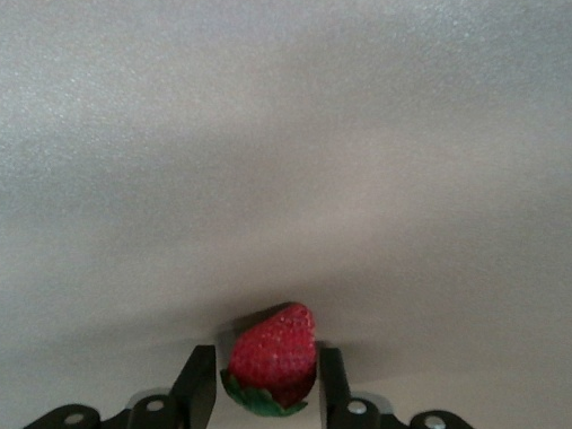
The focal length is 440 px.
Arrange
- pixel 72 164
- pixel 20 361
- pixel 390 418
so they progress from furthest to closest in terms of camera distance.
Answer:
pixel 20 361, pixel 72 164, pixel 390 418

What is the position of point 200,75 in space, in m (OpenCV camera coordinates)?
(-0.026, -0.042, 0.133)

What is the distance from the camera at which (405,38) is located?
5.00 inches

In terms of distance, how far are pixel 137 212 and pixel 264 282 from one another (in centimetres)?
4.9

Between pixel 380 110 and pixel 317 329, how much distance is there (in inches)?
3.07

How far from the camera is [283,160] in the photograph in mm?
139

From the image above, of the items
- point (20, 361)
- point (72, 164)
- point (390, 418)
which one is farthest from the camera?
point (20, 361)

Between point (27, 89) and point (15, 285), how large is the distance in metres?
0.069

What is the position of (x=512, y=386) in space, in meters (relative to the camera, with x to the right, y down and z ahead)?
(0.084, 0.064, 0.159)

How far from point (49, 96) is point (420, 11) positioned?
0.376 feet

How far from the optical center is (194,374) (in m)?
0.138

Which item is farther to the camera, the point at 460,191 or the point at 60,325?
the point at 60,325

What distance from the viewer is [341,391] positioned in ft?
0.418

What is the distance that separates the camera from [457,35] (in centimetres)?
12.6

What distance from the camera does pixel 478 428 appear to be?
0.541 feet

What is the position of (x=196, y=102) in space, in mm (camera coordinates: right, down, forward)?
(-27, -34, 135)

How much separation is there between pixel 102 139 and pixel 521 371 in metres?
0.167

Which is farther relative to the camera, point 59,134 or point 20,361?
point 20,361

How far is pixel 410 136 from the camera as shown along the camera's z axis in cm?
13.5

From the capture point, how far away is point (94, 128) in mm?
139

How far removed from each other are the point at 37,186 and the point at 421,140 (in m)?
0.125

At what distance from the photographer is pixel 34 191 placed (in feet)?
0.478

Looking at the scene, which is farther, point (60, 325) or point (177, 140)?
point (60, 325)
